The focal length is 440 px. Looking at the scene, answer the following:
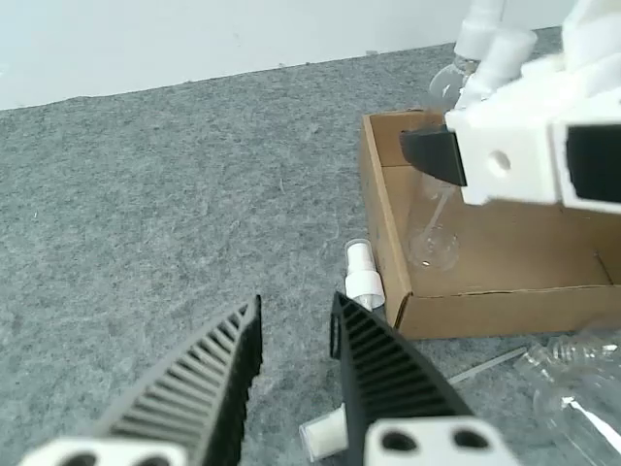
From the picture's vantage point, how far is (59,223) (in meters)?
0.331

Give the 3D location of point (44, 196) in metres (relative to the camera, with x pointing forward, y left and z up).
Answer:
(0.351, 0.212, 0.032)

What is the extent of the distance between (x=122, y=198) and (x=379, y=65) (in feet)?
0.982

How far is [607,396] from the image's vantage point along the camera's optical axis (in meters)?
0.237

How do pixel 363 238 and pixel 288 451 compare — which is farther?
pixel 363 238

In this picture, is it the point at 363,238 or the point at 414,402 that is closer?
the point at 414,402

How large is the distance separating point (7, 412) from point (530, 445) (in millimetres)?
280

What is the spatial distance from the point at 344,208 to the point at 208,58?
23.5 centimetres

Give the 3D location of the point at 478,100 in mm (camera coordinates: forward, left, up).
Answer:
(203, -78, 63)

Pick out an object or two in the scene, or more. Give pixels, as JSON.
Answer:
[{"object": "clear uncapped bottle", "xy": [572, 387]}]

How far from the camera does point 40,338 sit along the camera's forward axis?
0.883 feet

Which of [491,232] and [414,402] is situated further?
[491,232]

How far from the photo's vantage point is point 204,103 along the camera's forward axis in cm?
43.2

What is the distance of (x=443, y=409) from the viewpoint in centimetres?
8.6

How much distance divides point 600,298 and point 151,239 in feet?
0.927

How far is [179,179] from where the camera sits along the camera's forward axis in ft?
1.183

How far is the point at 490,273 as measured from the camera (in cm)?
29.1

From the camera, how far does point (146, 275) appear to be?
29.8cm
